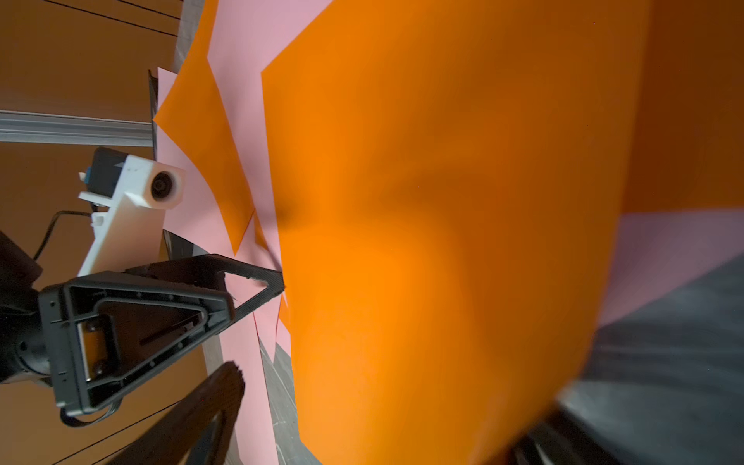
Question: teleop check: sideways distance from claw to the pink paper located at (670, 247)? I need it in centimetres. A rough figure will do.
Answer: 7 centimetres right

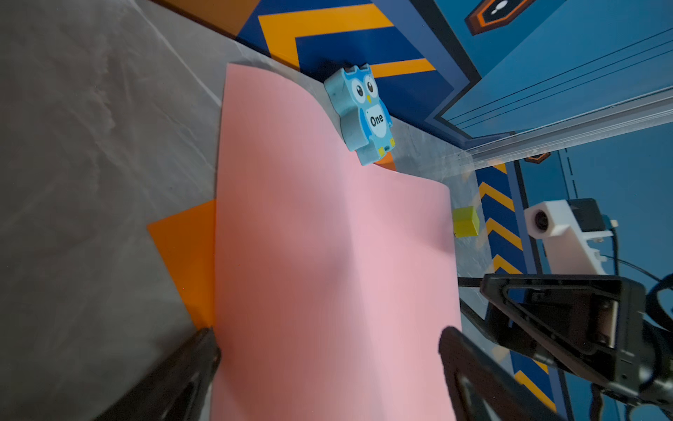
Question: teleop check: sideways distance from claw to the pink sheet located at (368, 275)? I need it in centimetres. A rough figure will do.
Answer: 3 centimetres right

